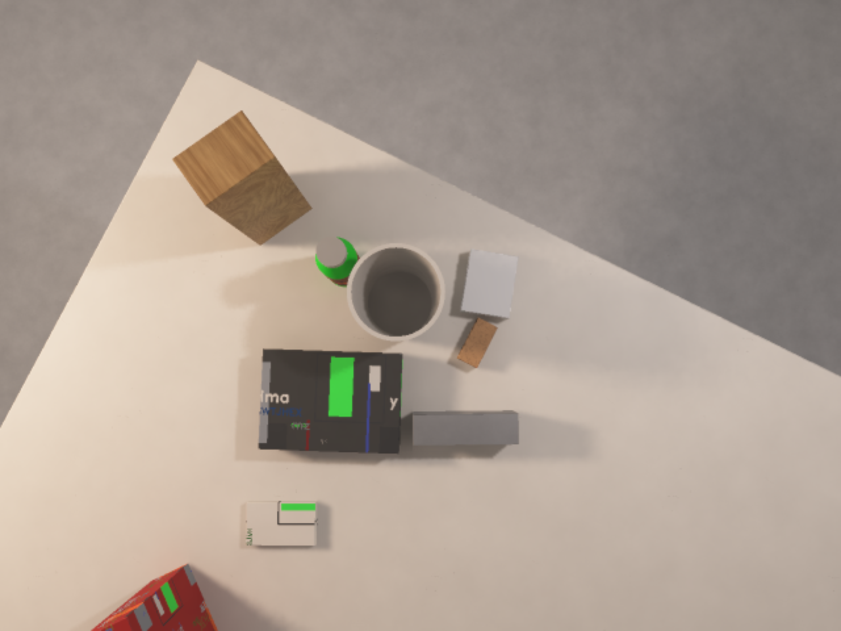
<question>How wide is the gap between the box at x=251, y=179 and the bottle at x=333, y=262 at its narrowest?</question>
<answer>approximately 6.0 centimetres</answer>
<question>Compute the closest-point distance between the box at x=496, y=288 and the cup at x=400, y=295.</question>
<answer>approximately 2.9 centimetres</answer>
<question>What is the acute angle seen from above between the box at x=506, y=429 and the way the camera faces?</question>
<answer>approximately 89°</answer>
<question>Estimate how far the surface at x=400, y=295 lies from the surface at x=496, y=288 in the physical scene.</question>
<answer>approximately 11.2 centimetres</answer>
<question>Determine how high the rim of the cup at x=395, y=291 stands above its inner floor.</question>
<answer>approximately 13.5 centimetres</answer>
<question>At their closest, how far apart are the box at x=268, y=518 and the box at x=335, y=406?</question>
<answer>approximately 6.2 centimetres</answer>
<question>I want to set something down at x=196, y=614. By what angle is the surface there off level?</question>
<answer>approximately 90°</answer>
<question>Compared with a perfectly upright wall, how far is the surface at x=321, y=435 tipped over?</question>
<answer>approximately 90°</answer>
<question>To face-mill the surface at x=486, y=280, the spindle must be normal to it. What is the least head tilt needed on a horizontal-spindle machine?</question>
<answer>approximately 90°</answer>
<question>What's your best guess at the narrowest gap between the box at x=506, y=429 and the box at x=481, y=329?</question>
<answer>approximately 5.0 centimetres</answer>
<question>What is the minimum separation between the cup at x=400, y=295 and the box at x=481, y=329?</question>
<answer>approximately 4.6 centimetres</answer>
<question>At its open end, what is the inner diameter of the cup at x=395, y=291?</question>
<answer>approximately 8.8 centimetres</answer>
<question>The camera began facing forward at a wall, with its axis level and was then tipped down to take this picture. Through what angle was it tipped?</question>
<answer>approximately 86°</answer>
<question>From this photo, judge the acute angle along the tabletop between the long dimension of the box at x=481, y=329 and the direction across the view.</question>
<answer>approximately 63°</answer>
